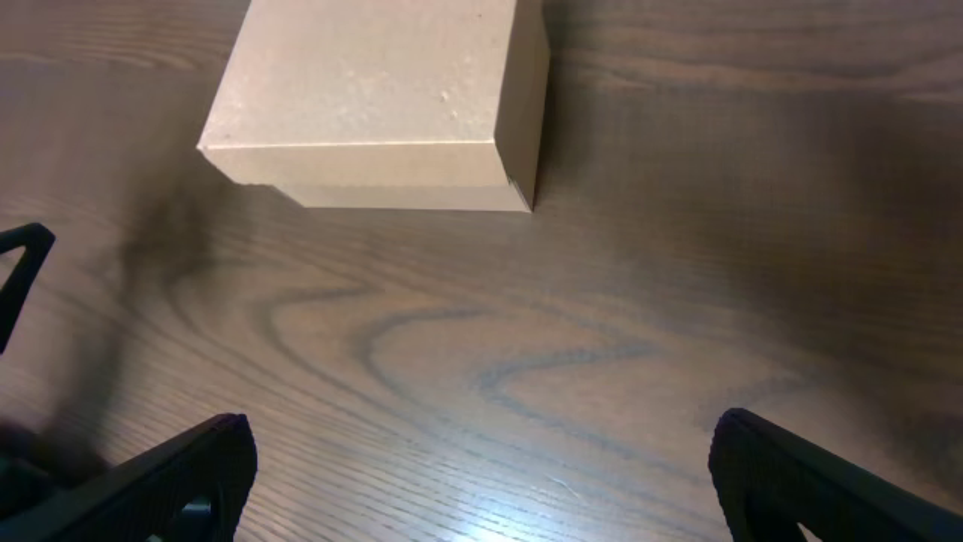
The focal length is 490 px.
Operator: To aim at the box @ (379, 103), where should the TCP go, across and up or down? A rough figure will do.
Robot: left by 0.06 meters / up by 0.04 meters
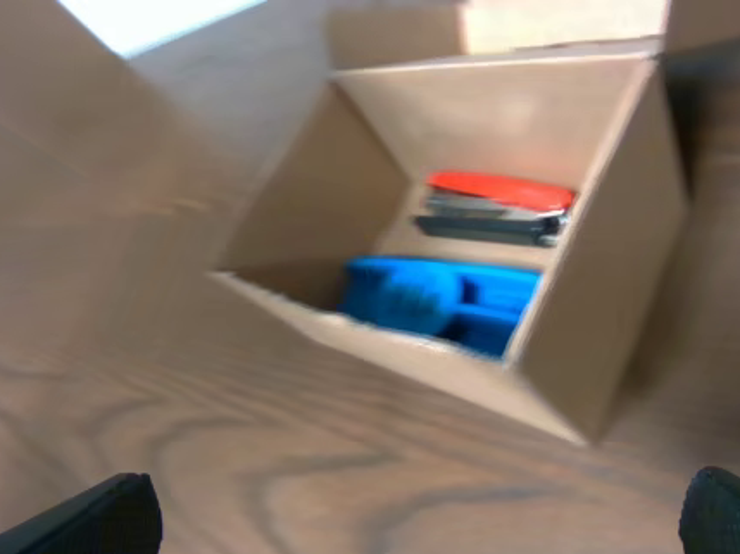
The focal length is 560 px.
Operator: To aim at the box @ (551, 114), where should the TCP go, across and up or down? A rough figure will do.
Robot: right by 0.06 meters / up by 0.04 meters
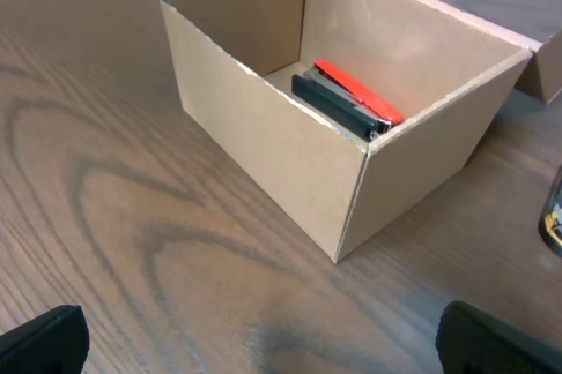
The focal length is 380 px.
Operator: To aim at the box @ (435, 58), where should the TCP go, across and up or down? A rough figure will do.
Robot: right by 0.12 meters / up by 0.05 meters
